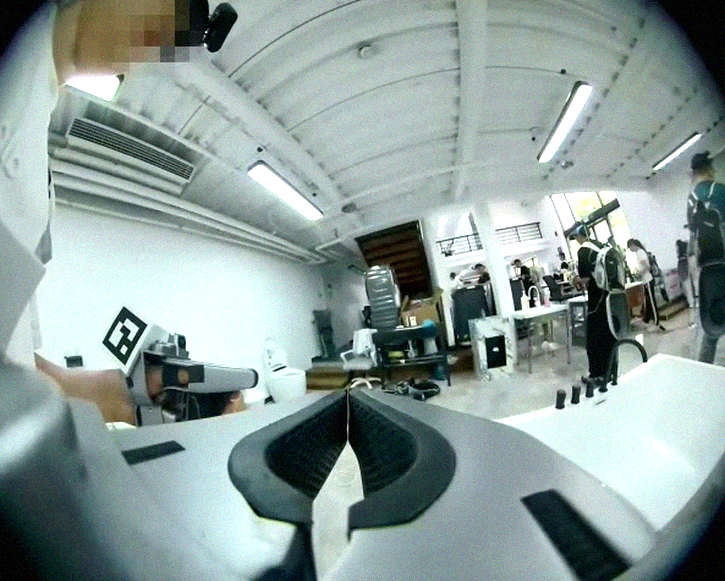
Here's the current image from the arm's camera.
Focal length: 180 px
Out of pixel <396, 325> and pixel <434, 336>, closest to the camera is pixel <434, 336>.
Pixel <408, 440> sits 0.2 feet from the camera.
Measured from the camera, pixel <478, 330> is 7.4 feet away.
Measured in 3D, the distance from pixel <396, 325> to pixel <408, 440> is 10.6 feet.
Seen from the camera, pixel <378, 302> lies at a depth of 11.1 feet.
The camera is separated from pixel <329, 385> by 9.5 feet.
